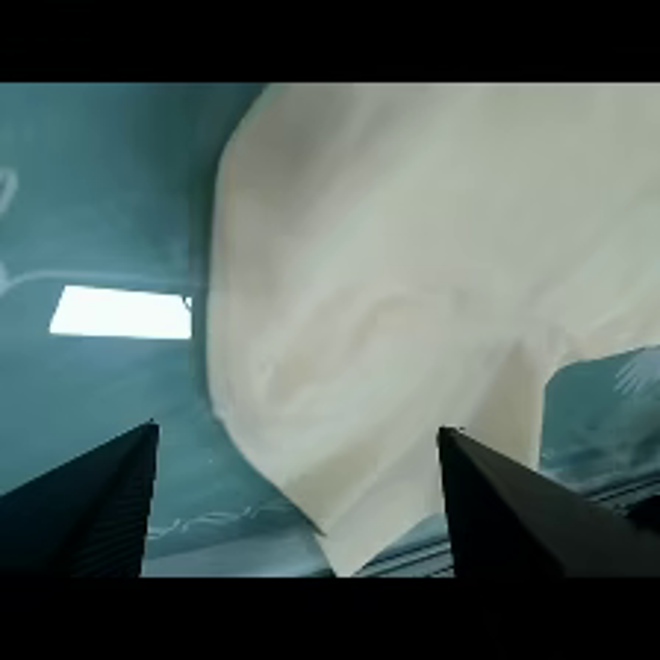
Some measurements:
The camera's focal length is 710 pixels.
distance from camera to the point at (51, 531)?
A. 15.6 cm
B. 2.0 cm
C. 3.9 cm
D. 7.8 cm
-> D. 7.8 cm
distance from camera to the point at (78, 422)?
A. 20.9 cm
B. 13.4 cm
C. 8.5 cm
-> A. 20.9 cm
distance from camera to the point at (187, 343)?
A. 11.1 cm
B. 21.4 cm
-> B. 21.4 cm
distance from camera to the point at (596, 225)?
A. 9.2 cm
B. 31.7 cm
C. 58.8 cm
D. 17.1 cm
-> B. 31.7 cm
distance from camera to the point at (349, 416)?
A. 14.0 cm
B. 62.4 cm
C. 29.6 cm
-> C. 29.6 cm
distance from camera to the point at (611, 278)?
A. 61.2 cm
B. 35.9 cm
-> B. 35.9 cm
